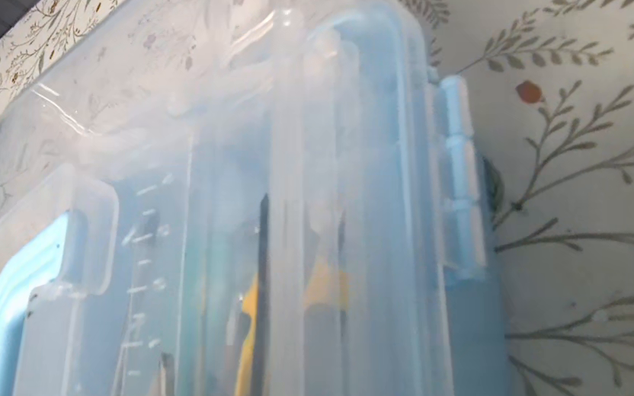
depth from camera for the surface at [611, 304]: Roughly 17.0 cm.
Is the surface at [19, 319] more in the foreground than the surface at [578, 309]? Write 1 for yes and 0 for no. 1
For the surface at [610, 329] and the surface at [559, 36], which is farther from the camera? The surface at [559, 36].
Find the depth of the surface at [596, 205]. Roughly 18.1 cm.
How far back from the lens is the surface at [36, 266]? Roughly 14.4 cm.
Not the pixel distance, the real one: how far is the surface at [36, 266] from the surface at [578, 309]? Roughly 16.7 cm.
